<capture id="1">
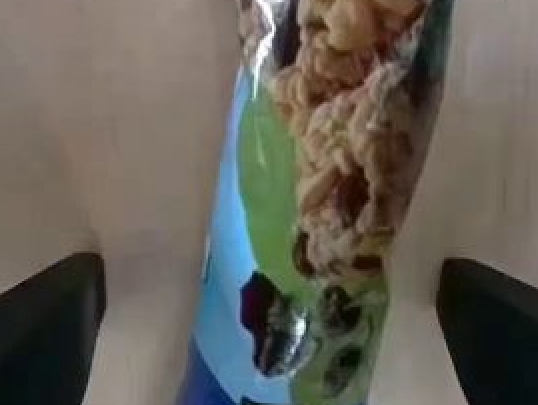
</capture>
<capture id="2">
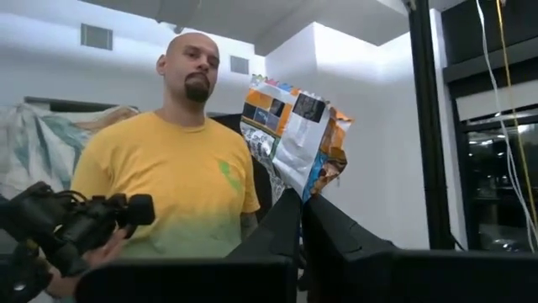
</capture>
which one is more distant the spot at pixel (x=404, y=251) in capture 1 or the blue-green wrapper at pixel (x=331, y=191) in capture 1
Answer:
The spot at pixel (x=404, y=251) in capture 1
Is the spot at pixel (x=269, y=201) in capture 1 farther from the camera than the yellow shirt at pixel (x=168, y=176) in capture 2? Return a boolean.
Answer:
False
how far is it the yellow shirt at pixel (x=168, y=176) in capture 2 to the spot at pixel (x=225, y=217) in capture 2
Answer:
16.0 centimetres
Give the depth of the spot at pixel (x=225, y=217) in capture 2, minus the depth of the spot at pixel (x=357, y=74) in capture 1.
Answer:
55.4 centimetres
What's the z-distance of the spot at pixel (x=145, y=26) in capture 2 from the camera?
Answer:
231.1 centimetres
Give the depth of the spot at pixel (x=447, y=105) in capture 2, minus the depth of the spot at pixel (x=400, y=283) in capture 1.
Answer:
322.2 centimetres
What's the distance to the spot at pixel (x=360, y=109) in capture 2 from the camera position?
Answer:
295.6 centimetres
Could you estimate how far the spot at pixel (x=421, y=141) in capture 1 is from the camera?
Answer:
8.9 centimetres
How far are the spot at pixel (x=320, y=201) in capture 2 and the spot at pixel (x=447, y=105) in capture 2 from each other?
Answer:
393.2 centimetres
